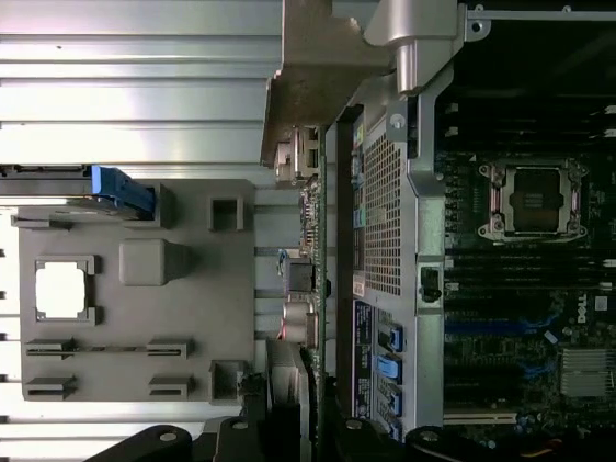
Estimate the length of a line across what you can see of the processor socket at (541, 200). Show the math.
Real size ≈ 8.3 cm
Opposite edges: (491, 199), (580, 201)
Apparent size = √((580 - 491)² + (201 - 199)²) = 89 px
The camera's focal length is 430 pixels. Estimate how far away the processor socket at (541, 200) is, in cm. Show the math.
Depth = focal length × real size / apparent size = 430 × 8.3 / 89 = 40.1 cm
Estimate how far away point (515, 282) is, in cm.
39.3
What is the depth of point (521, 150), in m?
0.390
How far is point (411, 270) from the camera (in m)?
0.249
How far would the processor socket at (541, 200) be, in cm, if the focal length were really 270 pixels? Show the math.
Depth = focal length × real size / apparent size = 270 × 8.3 / 89 = 25.2 cm
